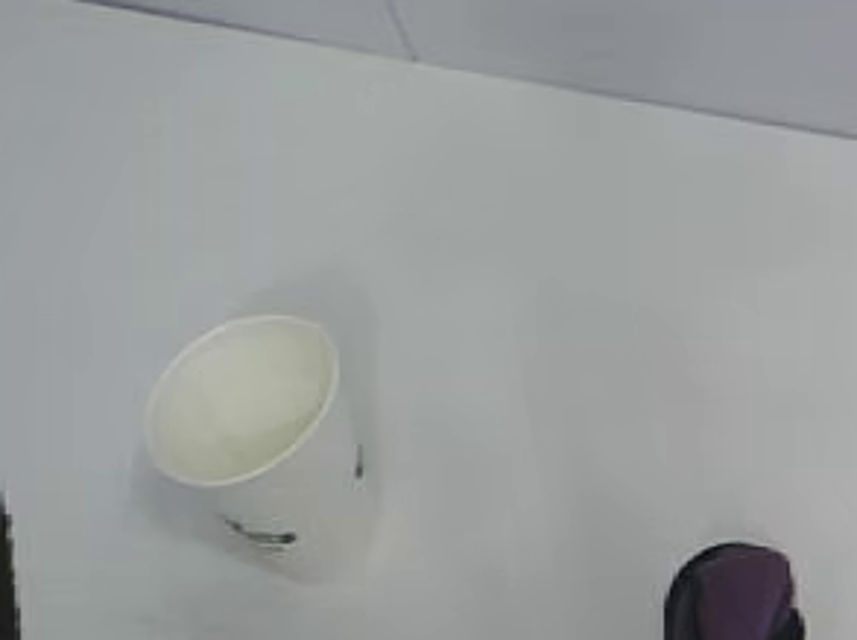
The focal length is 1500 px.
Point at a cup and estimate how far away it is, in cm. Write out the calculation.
Pixel: (250, 425)
Edges: (223, 326), (289, 575)
Size in the image = √((289 - 223)² + (575 - 326)²) = 258 px
Real size ≈ 11.7 cm
Depth = focal length · real size / size in the image = 1500 · 11.7 / 258 = 68.0 cm
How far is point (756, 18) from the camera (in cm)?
76.2
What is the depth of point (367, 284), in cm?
80.8
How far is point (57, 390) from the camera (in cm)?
79.6
